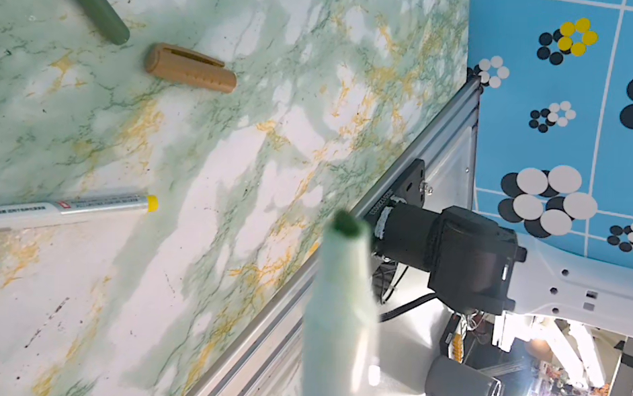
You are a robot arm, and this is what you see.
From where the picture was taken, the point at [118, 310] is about 258 mm away.
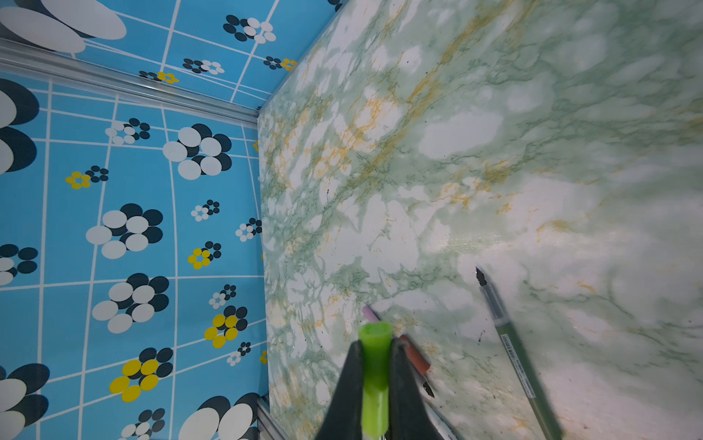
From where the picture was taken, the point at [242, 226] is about 679 mm away.
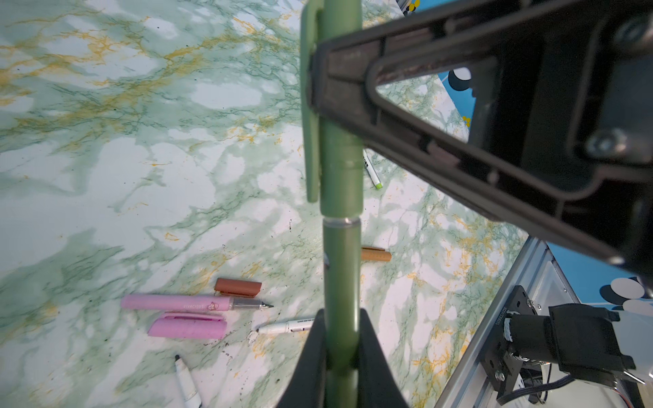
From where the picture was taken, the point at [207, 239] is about 232 mm away.
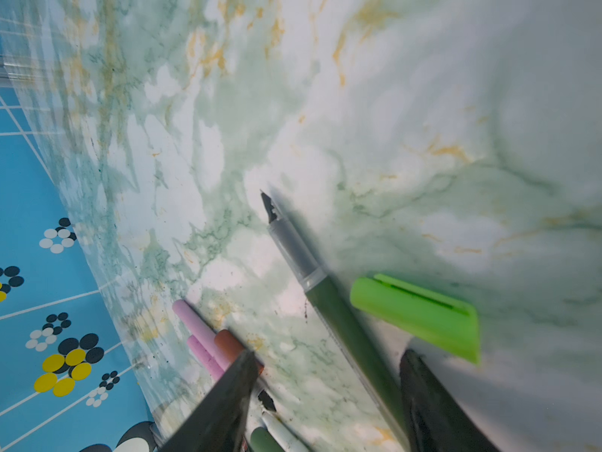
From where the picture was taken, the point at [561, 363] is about 60 mm away.
